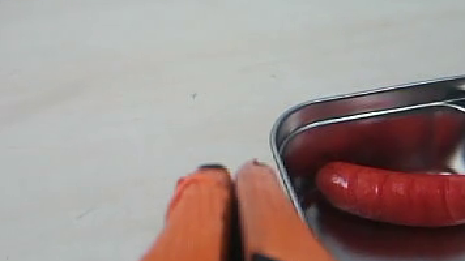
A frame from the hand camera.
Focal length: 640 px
* **the ridged dark-red sausage near (405, 195) offset from fingertips along pointing direction:** 20 centimetres
* **range to the shiny two-compartment steel lunch box near (372, 110) from gripper tips:** 27 centimetres
* **the ridged dark-red sausage near (405, 195) sideways distance from gripper:** right by 10 centimetres
